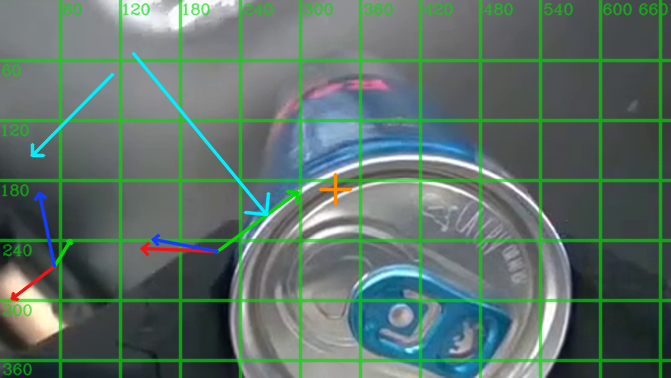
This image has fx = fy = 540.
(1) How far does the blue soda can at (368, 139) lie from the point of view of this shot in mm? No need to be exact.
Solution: 84
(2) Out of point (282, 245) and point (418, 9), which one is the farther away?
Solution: point (418, 9)
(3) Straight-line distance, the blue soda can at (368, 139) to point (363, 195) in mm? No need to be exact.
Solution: 10
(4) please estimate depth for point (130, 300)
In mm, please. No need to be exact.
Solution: 72
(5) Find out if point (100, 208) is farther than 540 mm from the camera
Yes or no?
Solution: no
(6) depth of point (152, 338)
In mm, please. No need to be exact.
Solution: 62
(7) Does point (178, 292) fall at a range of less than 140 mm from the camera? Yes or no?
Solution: yes
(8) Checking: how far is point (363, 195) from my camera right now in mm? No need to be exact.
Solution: 80
